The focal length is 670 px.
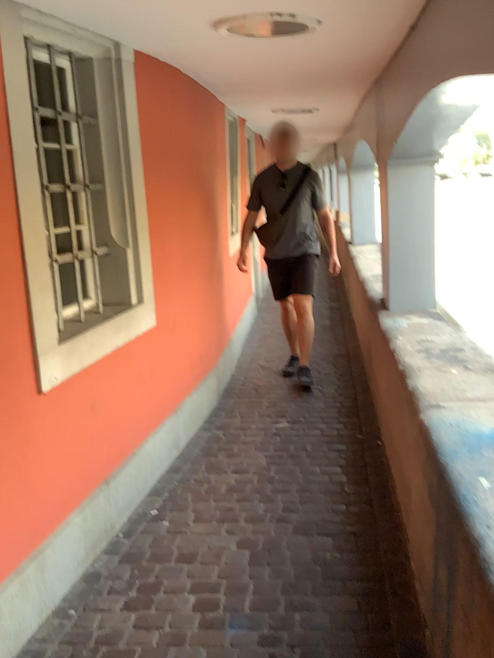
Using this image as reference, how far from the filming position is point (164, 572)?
2.48 metres

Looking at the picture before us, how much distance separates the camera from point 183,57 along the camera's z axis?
3.00 meters

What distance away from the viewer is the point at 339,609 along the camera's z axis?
2209 millimetres

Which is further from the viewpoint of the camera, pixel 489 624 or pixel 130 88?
pixel 130 88

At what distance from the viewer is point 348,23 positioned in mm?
2320

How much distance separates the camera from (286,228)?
4478 mm

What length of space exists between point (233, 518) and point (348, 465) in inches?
28.5

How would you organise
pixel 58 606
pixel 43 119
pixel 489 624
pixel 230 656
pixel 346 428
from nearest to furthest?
pixel 489 624
pixel 230 656
pixel 58 606
pixel 43 119
pixel 346 428

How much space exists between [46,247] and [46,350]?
360 mm

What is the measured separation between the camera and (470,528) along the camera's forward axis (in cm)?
149

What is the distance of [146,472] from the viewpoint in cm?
311

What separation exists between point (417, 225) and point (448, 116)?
39.4 inches

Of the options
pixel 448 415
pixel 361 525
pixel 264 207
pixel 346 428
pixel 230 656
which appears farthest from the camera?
pixel 264 207

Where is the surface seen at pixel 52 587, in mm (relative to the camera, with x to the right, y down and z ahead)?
(-665, 886, 2325)

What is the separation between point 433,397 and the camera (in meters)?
2.37

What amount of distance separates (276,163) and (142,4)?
7.90 ft

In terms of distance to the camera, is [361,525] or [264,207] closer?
[361,525]

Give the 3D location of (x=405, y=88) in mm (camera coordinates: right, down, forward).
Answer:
(560, -852, 2331)

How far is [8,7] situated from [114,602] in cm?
199

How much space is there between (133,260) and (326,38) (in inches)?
49.5

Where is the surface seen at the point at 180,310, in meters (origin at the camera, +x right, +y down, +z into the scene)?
(-0.36, -0.10, 3.64)

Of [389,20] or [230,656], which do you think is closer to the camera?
[230,656]

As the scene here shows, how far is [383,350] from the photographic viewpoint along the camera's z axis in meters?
3.35
